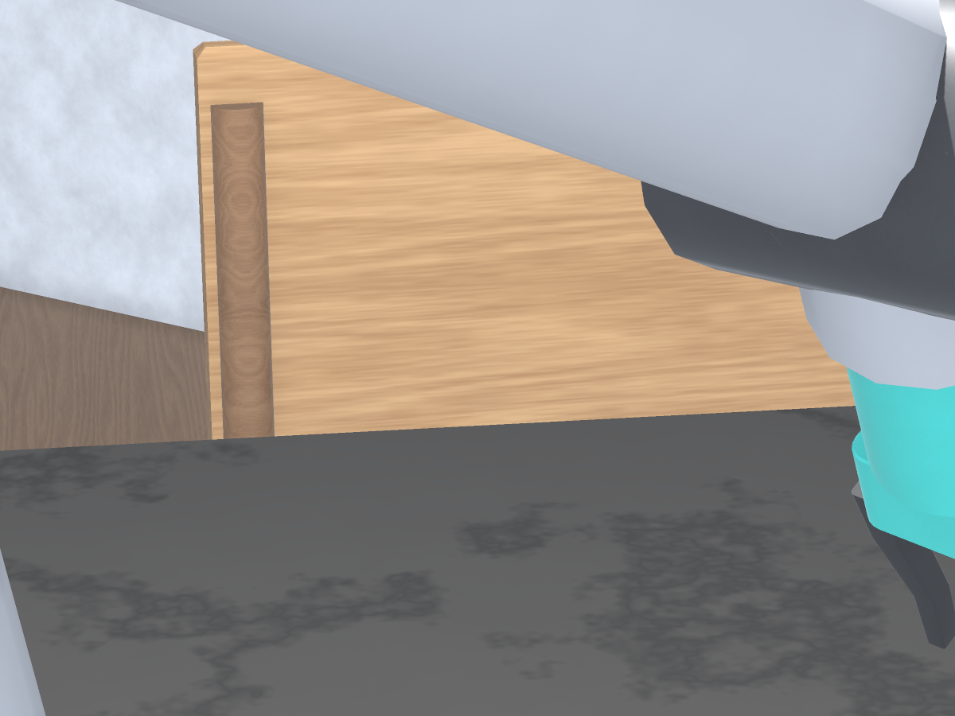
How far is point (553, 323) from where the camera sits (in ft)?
6.189

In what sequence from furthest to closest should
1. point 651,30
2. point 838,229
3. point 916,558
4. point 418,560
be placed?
point 418,560 → point 916,558 → point 838,229 → point 651,30

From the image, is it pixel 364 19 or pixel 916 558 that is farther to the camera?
pixel 916 558

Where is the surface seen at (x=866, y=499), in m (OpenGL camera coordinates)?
(0.126, -0.046, -1.116)

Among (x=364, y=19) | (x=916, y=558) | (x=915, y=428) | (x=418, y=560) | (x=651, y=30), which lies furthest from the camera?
(x=418, y=560)

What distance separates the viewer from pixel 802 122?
35.06 inches

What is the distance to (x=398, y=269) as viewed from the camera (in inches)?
73.27

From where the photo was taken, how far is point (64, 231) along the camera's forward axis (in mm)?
4153

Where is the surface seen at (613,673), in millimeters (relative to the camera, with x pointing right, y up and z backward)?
(54, -125, -1372)

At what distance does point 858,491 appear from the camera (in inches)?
45.10

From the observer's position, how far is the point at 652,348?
190.1 centimetres

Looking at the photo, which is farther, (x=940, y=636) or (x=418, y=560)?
(x=418, y=560)

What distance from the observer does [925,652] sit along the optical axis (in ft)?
4.552

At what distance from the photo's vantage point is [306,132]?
1.828m

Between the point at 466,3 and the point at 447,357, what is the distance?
1099mm

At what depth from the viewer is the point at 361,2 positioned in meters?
0.769

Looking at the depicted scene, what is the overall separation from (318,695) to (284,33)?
617 millimetres

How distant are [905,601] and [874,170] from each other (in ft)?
1.768

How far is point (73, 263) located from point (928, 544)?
3117 mm

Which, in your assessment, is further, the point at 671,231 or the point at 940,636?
the point at 940,636

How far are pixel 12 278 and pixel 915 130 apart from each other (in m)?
3.370

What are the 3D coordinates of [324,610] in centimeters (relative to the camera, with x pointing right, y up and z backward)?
(-6.4, -10.5, -143.7)

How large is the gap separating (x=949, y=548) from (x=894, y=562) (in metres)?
0.060
